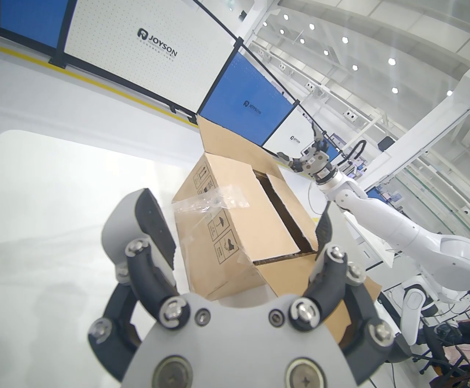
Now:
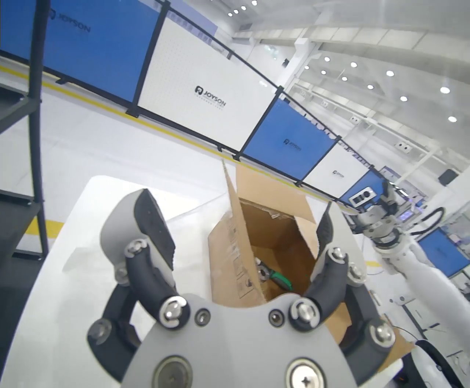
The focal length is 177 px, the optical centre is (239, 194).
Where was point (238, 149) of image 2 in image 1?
[195, 110]
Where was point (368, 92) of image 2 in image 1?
[323, 57]
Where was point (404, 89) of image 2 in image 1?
[356, 57]
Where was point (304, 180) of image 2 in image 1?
[263, 145]
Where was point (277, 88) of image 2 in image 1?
[236, 39]
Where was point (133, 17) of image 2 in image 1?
out of view
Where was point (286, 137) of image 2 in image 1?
[245, 99]
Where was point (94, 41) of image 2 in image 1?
out of view
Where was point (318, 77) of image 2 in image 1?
[276, 37]
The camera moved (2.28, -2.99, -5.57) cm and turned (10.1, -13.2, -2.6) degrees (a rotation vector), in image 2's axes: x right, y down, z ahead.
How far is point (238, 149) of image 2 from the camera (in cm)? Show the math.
In image 1: (195, 110)
Lens distortion: small
With the camera's turn undone = (195, 110) rotated by (-10.1, 13.2, 2.6) degrees = (241, 147)
Shift in x = 241 - 238 = 3 px, too small to triangulate
Depth ~ 269.3 cm
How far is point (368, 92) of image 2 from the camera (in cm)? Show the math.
In image 1: (323, 57)
Lens distortion: too large to triangulate
Depth ~ 613.6 cm
